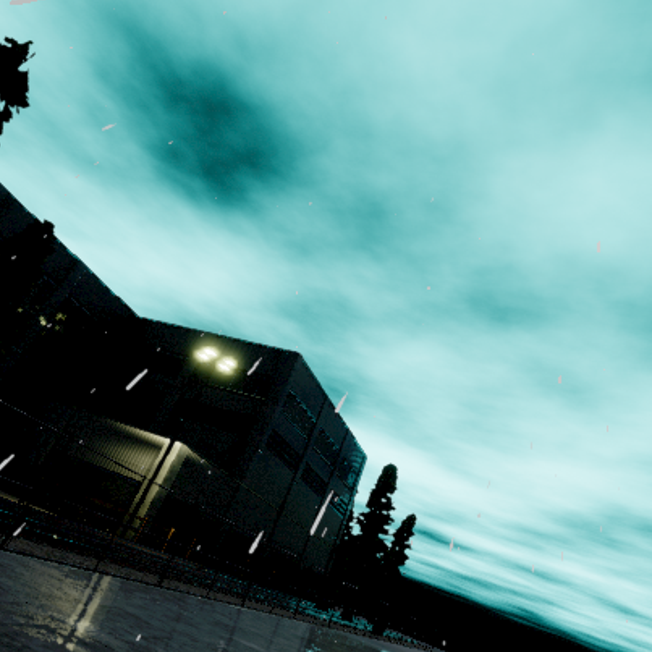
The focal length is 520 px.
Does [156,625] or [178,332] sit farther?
[178,332]

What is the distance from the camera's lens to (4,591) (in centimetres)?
652

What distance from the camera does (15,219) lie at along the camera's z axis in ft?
116

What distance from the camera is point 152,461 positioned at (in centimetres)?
2944

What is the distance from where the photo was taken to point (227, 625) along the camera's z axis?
11.5 meters

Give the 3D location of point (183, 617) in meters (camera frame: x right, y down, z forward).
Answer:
(-2.54, 5.30, 10.15)

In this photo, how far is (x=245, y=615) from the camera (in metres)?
15.0

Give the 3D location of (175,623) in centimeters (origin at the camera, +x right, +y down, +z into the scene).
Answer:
(-240, 483, 907)

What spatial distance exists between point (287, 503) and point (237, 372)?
1140 centimetres

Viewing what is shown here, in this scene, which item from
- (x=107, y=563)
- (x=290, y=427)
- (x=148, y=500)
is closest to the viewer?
(x=107, y=563)

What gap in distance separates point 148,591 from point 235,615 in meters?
3.16

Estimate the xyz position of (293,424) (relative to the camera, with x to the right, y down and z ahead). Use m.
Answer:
(-2.36, 7.74, 41.81)

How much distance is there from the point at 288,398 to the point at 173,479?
1266cm

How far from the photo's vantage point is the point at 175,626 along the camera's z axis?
877cm

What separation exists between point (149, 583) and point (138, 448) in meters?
17.3

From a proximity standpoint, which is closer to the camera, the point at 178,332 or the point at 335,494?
the point at 178,332

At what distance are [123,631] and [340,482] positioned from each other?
48.9m

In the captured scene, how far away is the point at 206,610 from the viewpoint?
41.1 ft

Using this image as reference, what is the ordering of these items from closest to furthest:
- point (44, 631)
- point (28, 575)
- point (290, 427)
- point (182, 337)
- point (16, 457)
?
point (44, 631), point (28, 575), point (16, 457), point (290, 427), point (182, 337)

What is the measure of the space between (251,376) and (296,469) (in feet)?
30.2

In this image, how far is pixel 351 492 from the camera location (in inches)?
2270

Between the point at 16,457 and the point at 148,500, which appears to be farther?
the point at 16,457

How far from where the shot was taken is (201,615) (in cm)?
1136
